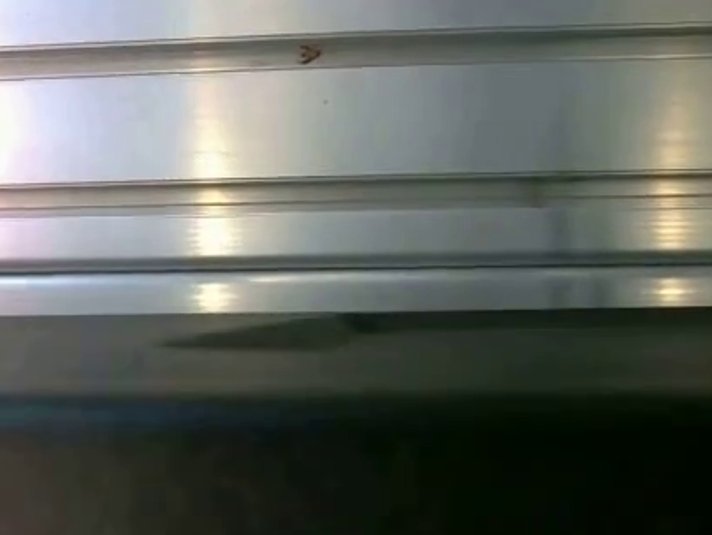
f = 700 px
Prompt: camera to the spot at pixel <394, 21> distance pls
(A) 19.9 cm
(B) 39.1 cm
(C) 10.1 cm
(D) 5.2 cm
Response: A

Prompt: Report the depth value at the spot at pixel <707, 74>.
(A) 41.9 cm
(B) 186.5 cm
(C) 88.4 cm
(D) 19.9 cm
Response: D

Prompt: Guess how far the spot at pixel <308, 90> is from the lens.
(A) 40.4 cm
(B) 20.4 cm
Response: B

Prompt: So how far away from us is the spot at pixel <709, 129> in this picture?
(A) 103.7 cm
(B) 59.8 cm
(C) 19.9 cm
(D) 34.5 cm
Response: C

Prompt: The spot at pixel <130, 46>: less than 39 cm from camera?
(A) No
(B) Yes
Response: B

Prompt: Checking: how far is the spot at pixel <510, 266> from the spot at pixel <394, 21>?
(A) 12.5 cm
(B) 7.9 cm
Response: B

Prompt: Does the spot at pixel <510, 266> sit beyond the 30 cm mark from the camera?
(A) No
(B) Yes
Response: A

